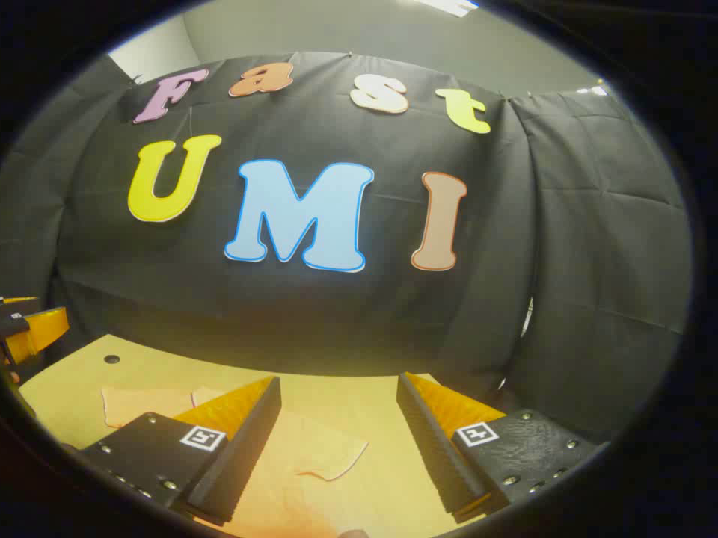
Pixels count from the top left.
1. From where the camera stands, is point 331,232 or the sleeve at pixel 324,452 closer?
That's the sleeve at pixel 324,452.
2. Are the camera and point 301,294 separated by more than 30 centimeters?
Yes.
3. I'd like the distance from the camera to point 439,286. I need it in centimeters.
About 66.1 centimeters.
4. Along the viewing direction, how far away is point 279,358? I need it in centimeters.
Roughly 57.8 centimeters from the viewpoint.
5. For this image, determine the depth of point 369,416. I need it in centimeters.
The camera is 45.3 centimeters from point 369,416.
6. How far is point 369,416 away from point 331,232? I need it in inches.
Approximately 19.9 inches.
